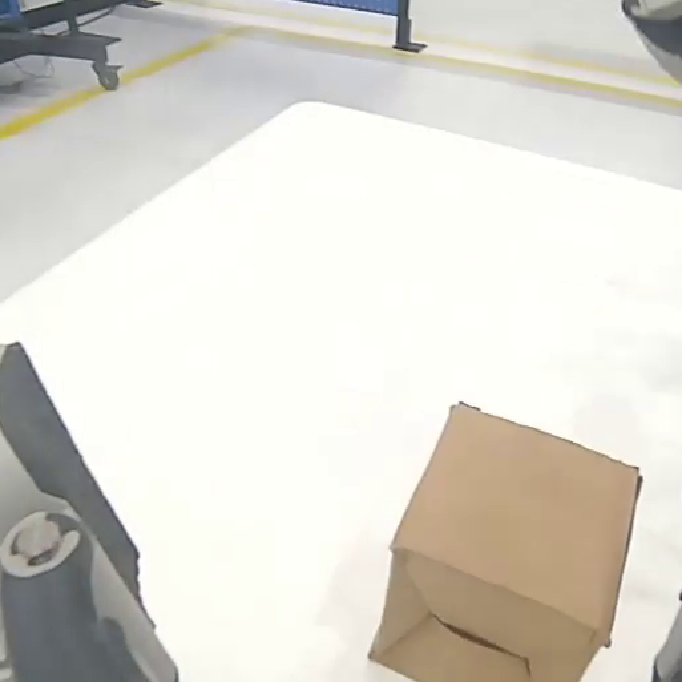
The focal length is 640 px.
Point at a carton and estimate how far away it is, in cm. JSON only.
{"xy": [509, 563], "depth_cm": 21.3}
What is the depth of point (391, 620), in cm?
24.3
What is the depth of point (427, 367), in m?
0.414
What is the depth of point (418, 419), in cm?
37.8
